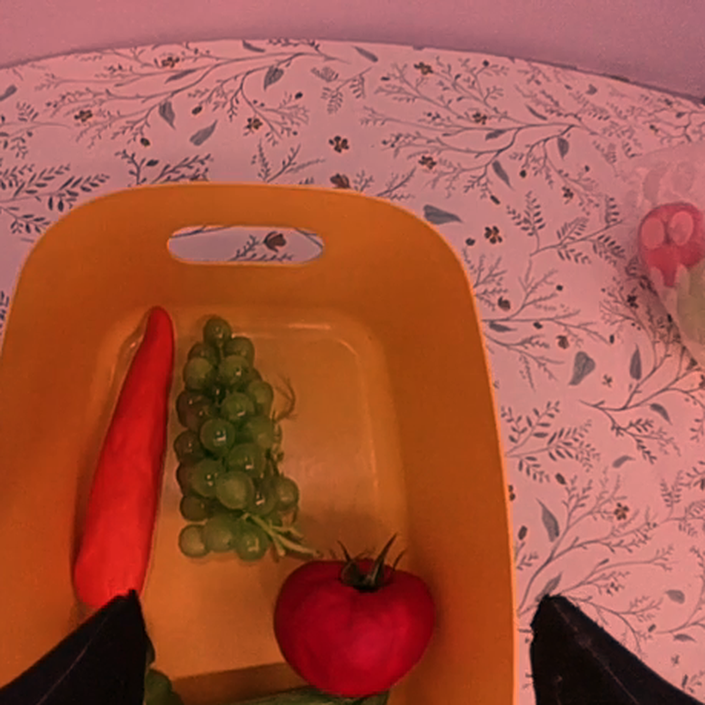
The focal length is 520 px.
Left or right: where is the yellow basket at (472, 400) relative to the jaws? right
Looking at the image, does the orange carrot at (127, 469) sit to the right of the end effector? nope
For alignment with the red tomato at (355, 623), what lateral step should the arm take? right 0.3 inches
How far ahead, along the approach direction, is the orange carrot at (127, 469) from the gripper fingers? roughly 5.7 inches
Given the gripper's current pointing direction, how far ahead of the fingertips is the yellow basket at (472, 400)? roughly 5.5 inches
